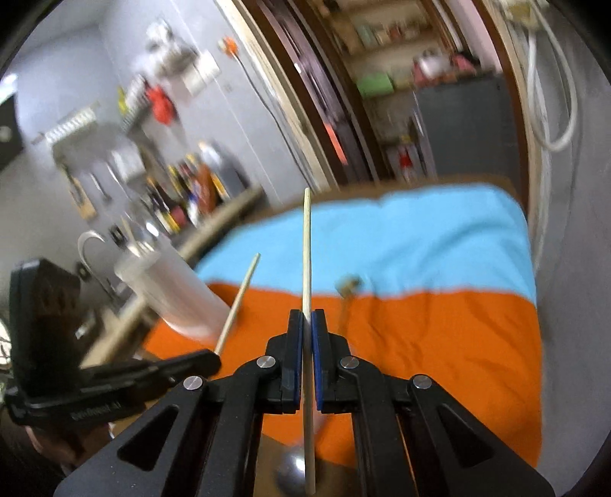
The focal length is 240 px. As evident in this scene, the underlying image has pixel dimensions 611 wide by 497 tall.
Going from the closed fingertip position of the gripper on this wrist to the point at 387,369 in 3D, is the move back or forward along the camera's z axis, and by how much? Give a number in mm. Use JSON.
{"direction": "forward", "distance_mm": 23}

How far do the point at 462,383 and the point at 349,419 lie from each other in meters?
0.082

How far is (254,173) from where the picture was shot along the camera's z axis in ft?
2.658

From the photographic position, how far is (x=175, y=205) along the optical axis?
84.8 centimetres

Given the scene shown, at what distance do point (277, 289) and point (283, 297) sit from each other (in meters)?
0.020

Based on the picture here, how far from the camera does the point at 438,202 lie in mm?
238

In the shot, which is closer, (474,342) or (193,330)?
(474,342)

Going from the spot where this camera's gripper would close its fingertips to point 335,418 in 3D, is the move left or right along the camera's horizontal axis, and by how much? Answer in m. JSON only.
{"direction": "right", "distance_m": 0.022}

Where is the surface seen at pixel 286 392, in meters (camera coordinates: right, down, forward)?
(-0.005, 0.042, 0.064)

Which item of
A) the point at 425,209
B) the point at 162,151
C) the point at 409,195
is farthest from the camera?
the point at 162,151

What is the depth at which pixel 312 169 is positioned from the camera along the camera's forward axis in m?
0.721

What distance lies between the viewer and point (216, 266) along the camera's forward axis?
0.395m

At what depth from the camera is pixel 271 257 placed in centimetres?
33.5

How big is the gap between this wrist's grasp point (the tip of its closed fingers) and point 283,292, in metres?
0.151

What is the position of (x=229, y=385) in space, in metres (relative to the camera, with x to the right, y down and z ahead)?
(-0.023, 0.041, 0.063)

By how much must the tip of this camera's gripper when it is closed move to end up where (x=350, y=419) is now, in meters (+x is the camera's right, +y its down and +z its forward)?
(0.032, 0.077, 0.002)

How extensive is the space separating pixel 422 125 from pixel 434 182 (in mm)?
721

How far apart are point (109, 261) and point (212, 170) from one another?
61.7 cm

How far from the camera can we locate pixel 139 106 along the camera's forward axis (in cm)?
64.9

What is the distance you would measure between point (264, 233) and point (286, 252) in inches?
3.27

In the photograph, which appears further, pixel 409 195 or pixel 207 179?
pixel 207 179

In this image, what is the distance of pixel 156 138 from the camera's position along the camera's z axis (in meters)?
0.866

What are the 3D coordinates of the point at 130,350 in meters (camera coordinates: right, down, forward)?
(-0.424, 0.234, 0.427)

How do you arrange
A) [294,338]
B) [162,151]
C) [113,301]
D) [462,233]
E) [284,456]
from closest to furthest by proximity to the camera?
[294,338], [284,456], [462,233], [113,301], [162,151]

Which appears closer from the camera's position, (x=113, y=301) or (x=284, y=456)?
(x=284, y=456)

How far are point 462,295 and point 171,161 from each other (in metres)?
1.190

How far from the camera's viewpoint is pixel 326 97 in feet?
3.615
